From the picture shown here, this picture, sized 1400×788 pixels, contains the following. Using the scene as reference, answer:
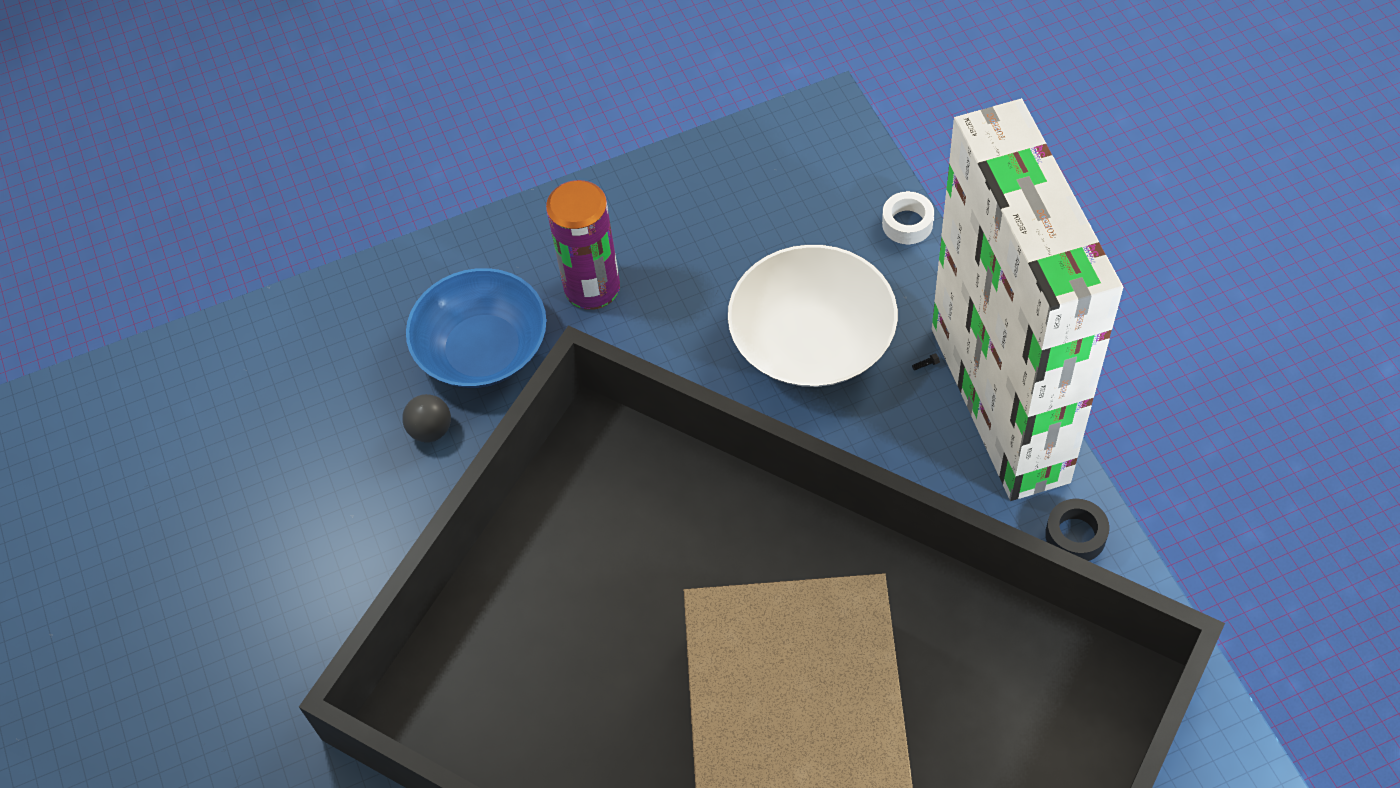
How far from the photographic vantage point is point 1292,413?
2.506 m

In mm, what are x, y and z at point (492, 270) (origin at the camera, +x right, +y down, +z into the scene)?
(-192, -114, 1598)

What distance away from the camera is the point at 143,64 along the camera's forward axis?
117.63 inches

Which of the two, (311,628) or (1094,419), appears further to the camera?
(1094,419)

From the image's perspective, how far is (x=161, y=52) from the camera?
3.000 metres

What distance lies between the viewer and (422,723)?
1408 mm

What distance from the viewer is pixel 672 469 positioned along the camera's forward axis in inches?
59.74

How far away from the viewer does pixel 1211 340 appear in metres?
2.578

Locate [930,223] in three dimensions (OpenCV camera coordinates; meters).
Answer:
(0.216, -0.160, 1.622)

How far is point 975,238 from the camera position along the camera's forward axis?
4.476 feet

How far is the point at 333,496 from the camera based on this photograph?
152.6cm

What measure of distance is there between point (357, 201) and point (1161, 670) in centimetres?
177.0

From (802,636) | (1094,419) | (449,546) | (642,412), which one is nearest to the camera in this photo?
(802,636)

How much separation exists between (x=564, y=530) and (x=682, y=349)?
8.26 inches

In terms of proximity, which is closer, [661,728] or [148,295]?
[661,728]

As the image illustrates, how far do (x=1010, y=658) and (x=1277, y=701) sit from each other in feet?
3.377

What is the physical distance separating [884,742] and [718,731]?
0.124 m

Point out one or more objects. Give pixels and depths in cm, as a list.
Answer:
- ball [426, 418]: 151.6 cm
- bowl [812, 315]: 159.2 cm
